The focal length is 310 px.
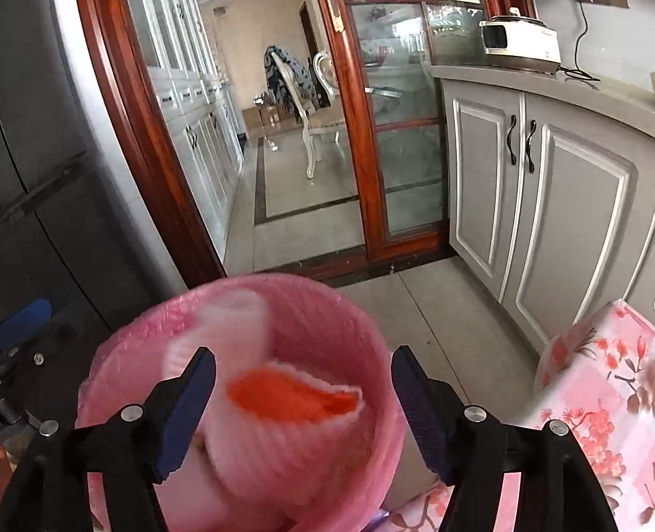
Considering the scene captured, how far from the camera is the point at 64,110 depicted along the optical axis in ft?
1.817

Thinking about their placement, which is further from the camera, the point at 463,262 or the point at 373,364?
the point at 463,262

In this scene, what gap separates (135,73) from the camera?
717 millimetres

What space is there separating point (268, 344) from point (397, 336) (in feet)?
2.641

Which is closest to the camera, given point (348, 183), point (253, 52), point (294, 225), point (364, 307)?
point (364, 307)

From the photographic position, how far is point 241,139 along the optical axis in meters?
3.877

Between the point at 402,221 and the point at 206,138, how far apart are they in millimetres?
1313

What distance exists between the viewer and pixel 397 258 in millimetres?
1338

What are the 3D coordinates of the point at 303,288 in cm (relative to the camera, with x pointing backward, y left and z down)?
(-24.7, 1.9, 1.8)

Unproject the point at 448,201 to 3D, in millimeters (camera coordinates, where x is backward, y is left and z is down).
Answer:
(-1286, -544, -290)

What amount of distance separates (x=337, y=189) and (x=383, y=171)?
3.187 ft

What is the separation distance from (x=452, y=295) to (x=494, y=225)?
36.8cm

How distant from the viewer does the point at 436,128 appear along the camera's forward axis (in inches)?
42.93

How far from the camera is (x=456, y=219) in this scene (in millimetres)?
1067

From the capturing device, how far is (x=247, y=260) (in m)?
1.575

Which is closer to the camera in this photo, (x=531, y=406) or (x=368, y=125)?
(x=531, y=406)

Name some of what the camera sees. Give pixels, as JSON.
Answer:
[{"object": "floral-cloth counter", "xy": [625, 395]}]

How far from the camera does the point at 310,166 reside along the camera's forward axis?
91.77 inches
